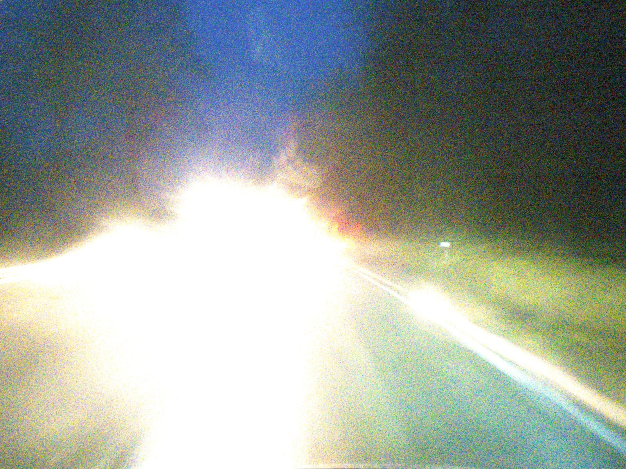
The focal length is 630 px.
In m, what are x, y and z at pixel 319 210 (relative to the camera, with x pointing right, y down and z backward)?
(0.25, -0.84, -23.33)

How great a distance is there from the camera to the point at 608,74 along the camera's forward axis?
16708mm

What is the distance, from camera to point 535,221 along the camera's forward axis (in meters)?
18.8

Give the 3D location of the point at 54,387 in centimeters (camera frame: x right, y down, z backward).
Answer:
(-248, 140, -621)

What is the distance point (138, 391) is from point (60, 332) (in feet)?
12.2

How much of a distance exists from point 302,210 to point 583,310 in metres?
14.5

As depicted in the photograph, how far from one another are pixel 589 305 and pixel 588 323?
63 centimetres

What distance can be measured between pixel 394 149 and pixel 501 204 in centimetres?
1696

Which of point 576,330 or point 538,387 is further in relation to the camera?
point 576,330

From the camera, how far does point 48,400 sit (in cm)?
585

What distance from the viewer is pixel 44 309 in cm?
1230

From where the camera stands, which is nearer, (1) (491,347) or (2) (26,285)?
(1) (491,347)

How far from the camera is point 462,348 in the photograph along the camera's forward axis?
8.55m

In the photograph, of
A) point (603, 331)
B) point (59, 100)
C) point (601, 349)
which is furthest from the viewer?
point (59, 100)

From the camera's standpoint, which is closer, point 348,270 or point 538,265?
point 538,265

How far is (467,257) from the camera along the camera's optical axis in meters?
20.2

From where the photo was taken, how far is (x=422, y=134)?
1640 inches

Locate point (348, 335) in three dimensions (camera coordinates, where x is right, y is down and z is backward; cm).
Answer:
(51, 141, -918)

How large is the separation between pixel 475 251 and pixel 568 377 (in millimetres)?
15391

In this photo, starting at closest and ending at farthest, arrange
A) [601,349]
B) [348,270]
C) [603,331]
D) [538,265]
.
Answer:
1. [601,349]
2. [603,331]
3. [538,265]
4. [348,270]

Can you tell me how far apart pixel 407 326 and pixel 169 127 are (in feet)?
93.1

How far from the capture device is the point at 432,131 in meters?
37.4

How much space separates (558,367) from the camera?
266 inches
